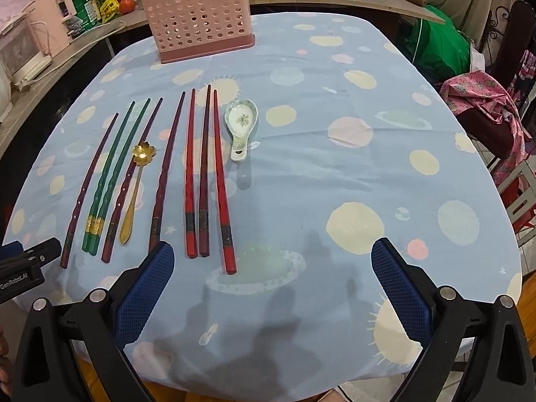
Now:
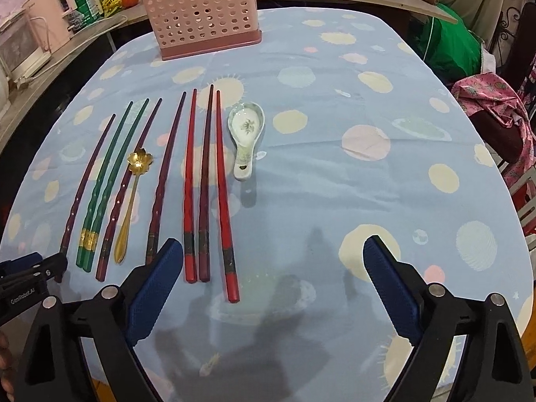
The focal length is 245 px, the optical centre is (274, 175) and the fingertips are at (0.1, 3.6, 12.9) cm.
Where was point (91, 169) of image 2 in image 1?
[96, 163]
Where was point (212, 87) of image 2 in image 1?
[209, 87]
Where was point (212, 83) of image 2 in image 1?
[210, 83]
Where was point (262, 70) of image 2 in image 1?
[256, 71]
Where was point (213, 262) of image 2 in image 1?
[212, 239]
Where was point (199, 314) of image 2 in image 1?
[199, 285]
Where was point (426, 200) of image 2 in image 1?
[408, 181]
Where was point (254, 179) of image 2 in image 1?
[249, 165]
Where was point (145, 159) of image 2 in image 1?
[148, 151]
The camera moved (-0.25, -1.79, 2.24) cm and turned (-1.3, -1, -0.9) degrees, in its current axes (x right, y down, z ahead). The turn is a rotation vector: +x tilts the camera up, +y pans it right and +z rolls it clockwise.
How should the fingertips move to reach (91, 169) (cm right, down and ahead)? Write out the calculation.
In image 1: (96, 163)
Lens distortion: too large to triangulate
Estimated depth ≈ 23.3 cm
Right of the camera ≈ -22.0 cm
Down from the camera ≈ -0.7 cm
Offset = (right, down, depth) - fingertips = (-22.0, -0.7, 23.3) - (0.1, 3.6, 12.9) = (-22.1, -4.3, 10.4) cm
Between the fingers? no
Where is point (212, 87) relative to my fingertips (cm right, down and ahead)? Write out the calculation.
In image 1: (209, 87)
Lens distortion: small
Without the rotation = (209, 87) rotated by (1.3, 1, 0.9) degrees = (214, 80)
Parallax in y = 80 - 87 = -7 px, too small to triangulate
Estimated depth ≈ 29.2 cm
Right of the camera ≈ -7.9 cm
Down from the camera ≈ -11.2 cm
Offset = (right, down, depth) - fingertips = (-7.9, -11.2, 29.2) - (0.1, 3.6, 12.9) = (-8.0, -14.8, 16.3) cm
Between the fingers? no
